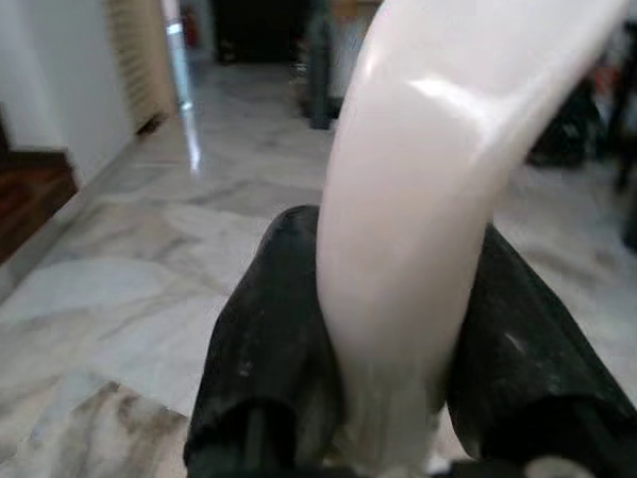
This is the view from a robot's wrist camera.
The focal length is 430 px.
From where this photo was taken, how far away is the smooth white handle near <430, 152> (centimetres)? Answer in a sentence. The camera is separated from the smooth white handle near <430, 152> by 8.2 cm.
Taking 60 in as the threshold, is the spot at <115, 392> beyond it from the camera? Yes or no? No.
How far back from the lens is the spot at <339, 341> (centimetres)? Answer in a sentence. Looking through the camera, the spot at <339, 341> is about 6.6 cm away.
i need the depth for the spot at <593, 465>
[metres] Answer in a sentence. The spot at <593, 465> is at a depth of 0.067 m.
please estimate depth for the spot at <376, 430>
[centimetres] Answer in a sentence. The spot at <376, 430> is at a depth of 7.0 cm.
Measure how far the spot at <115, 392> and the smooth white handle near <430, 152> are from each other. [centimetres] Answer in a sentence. Measured in 3D, the distance from the spot at <115, 392> to the smooth white handle near <430, 152> is 108.5 cm.
